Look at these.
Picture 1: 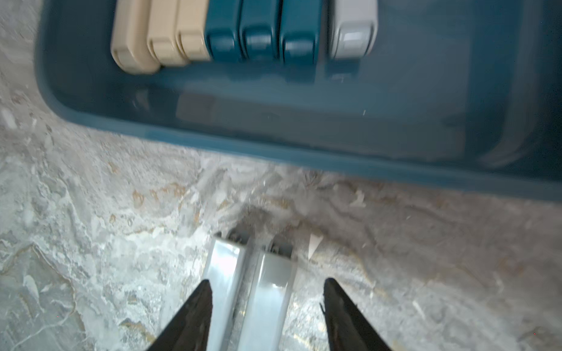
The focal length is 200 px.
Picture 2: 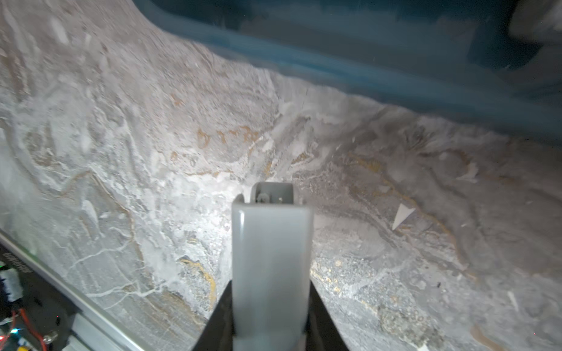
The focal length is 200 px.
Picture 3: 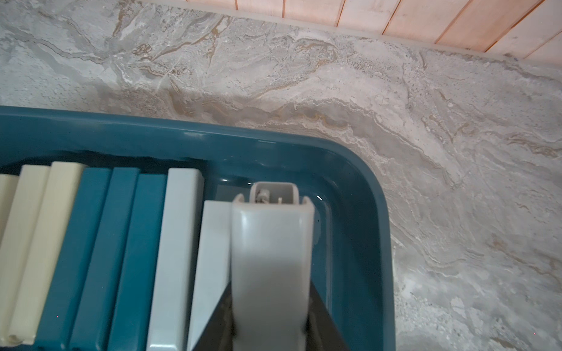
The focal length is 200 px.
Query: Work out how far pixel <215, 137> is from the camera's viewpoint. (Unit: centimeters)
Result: Approx. 15.3 cm
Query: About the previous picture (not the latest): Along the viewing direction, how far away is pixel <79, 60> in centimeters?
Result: Approx. 19.5 cm
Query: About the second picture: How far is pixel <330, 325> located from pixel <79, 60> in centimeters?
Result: Approx. 29.8 cm
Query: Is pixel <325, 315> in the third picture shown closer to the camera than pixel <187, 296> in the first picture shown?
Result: Yes
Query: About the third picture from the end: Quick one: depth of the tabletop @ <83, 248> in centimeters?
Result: Approx. 19.5 cm
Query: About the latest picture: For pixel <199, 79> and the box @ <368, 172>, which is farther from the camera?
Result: Pixel <199, 79>
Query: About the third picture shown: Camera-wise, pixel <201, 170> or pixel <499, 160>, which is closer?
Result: Pixel <201, 170>
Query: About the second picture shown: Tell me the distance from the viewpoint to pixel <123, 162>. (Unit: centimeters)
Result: Approx. 19.3 cm
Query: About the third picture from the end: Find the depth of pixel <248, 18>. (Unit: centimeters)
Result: Approx. 14.6 cm
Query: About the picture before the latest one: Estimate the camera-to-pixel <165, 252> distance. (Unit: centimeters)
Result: Approx. 19.1 cm
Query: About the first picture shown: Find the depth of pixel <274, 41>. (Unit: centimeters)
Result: Approx. 15.4 cm
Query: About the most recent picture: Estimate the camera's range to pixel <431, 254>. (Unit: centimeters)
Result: Approx. 20.6 cm
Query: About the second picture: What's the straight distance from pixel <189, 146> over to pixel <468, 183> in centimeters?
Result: Approx. 21.4 cm
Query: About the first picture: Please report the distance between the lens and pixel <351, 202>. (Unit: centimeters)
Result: Approx. 16.6 cm
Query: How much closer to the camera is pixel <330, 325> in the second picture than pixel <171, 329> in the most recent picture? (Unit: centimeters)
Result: 7.9 cm
